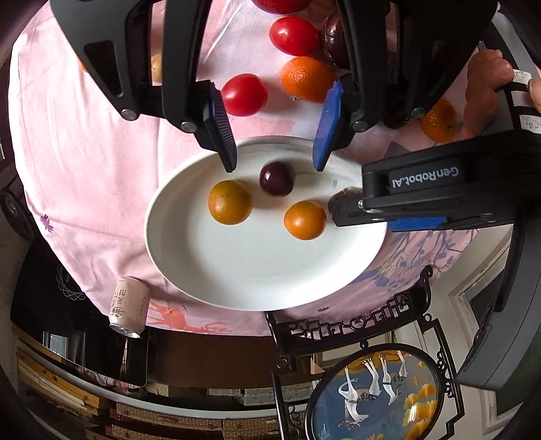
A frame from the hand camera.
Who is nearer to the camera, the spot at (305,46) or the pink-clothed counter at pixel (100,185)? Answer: The spot at (305,46)
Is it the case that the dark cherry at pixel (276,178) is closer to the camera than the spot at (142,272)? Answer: Yep
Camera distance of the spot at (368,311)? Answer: Around 0.465 metres
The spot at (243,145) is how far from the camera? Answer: Around 0.128 metres
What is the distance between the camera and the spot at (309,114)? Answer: Around 0.149 metres
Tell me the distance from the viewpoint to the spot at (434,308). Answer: Around 0.937 metres
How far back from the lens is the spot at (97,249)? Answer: Around 0.214 metres
